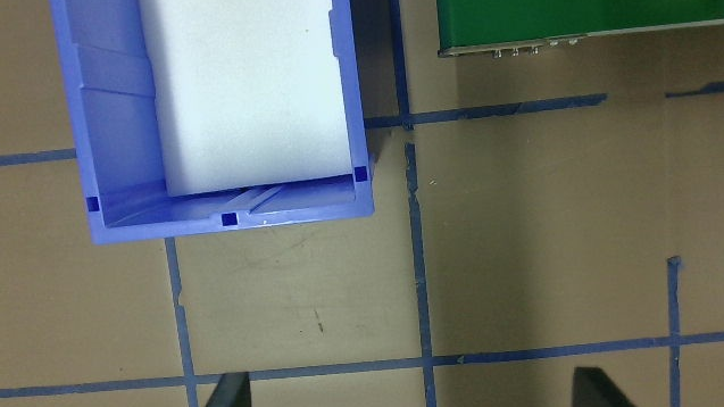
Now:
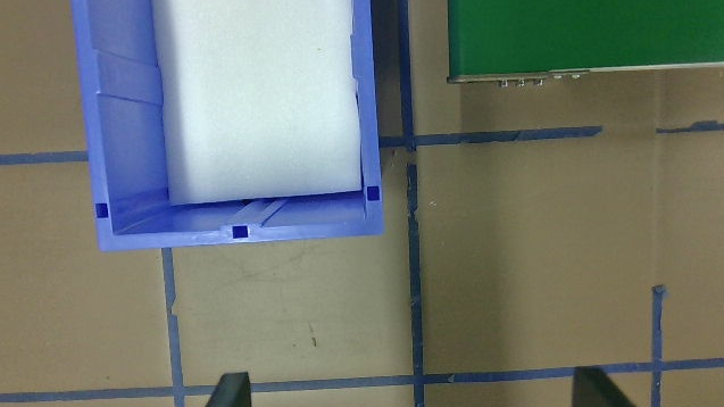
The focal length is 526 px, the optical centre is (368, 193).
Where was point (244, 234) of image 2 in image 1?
[234, 222]
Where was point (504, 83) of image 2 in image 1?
[497, 53]
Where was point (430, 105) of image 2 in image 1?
[425, 81]
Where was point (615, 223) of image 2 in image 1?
[624, 194]
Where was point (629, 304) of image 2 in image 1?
[642, 277]
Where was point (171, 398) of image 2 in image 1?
[183, 387]
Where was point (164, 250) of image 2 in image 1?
[167, 242]
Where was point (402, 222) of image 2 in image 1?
[403, 203]
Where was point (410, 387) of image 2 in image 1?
[420, 369]
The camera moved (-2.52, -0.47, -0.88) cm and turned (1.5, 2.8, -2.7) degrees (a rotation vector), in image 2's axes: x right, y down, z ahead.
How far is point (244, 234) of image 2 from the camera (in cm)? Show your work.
Same point in image 1: (234, 222)
Lens distortion: small
Without the rotation = (234, 222) rotated by (-1.5, -2.8, 2.7) degrees = (204, 229)
Disparity in x = 204 - 244 = -40 px
Pixels from centre = 204 - 368 = -164 px
Depth = (focal length * move right - pixels from centre * move ahead) / disparity = (526 * (-2.52) - (-164) * (-0.88)) / (-40) = (-1325.52 - 144.32) / (-40) = -1469.84 / (-40) = 36.7 cm
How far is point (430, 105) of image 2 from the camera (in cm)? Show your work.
Same point in image 1: (425, 81)
Lens distortion: small
Without the rotation = (425, 81) rotated by (-1.5, -2.8, 2.7) degrees = (404, 98)
Disparity in x = 404 - 430 = -26 px
Pixels from centre = 404 - 368 = 36 px
Depth = (focal length * move right - pixels from centre * move ahead) / disparity = (526 * (-2.52) - 36 * (-0.88)) / (-26) = (-1325.52 - (-31.68)) / (-26) = -1293.84 / (-26) = 49.8 cm
